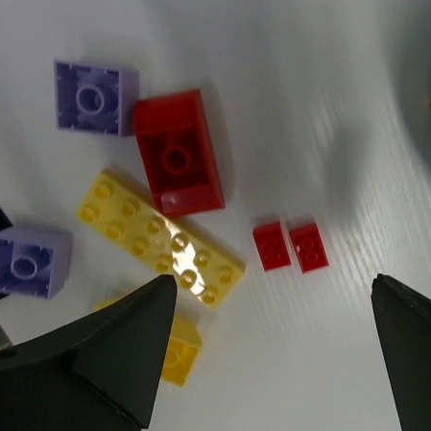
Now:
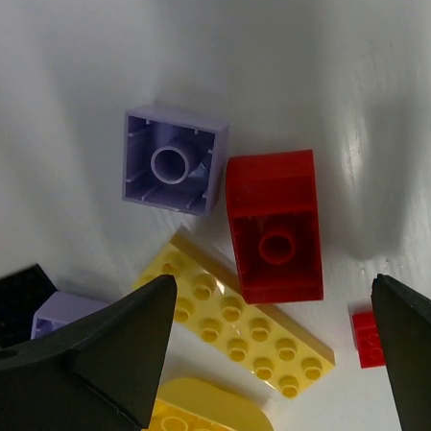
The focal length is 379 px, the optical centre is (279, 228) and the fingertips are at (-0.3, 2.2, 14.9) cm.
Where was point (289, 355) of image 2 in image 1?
[203, 263]
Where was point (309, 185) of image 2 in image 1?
[193, 108]
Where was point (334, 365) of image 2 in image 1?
[242, 271]
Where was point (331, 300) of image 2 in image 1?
[234, 213]
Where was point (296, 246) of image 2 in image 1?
[190, 158]
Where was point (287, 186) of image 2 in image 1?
[177, 110]
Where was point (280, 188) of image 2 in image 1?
[172, 112]
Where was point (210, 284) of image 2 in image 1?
[135, 206]
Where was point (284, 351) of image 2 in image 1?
[200, 260]
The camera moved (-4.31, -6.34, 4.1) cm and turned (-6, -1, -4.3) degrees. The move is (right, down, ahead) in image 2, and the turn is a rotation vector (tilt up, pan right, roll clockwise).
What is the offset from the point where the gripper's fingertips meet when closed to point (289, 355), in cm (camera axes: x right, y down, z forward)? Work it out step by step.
Same point in image 1: (203, 263)
Lens distortion: small
Without the rotation = (203, 263) rotated by (6, 1, 4.3) degrees = (209, 218)
Shift in y = 218 - 355 = -137 px
Pixels from centre = 218 - 228 = -10 px
Depth = (focal length * move down - pixels from centre * move ahead) / shift = (379 * (-6.34) - (-10) * 4.1) / (-137) = (-2402.86 - (-41)) / (-137) = -2361.86 / (-137) = 17.2 cm
Right of the camera = (x - centre x) * depth / focal length = (289 - 279) * 17.2 / 379 = 0.5 cm
Down from the camera = (y - centre y) * depth / focal length = (355 - 228) * 17.2 / 379 = 5.8 cm
From the fingertips = (right, down, depth) - fingertips = (0.5, 5.8, 17.2) - (-0.3, 2.2, 14.9) = (0.8, 3.6, 2.3) cm
Would the fingertips close on that exact spot? no
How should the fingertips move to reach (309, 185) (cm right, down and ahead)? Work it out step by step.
Same point in image 1: (193, 108)
Lens distortion: small
Without the rotation = (193, 108) rotated by (6, 1, 4.3) degrees = (208, 57)
Shift in y = 57 - 185 = -128 px
Pixels from centre = 57 - 228 = -171 px
Depth = (focal length * move down - pixels from centre * move ahead) / shift = (379 * (-6.34) - (-171) * 4.1) / (-128) = (-2402.86 - (-701.1)) / (-128) = -1701.76 / (-128) = 13.3 cm
Right of the camera = (x - centre x) * depth / focal length = (309 - 279) * 13.3 / 379 = 1.1 cm
Down from the camera = (y - centre y) * depth / focal length = (185 - 228) * 13.3 / 379 = -1.5 cm
From the fingertips = (right, down, depth) - fingertips = (1.1, -1.5, 13.3) - (-0.3, 2.2, 14.9) = (1.4, -3.7, -1.6) cm
Would the fingertips close on that exact spot? no
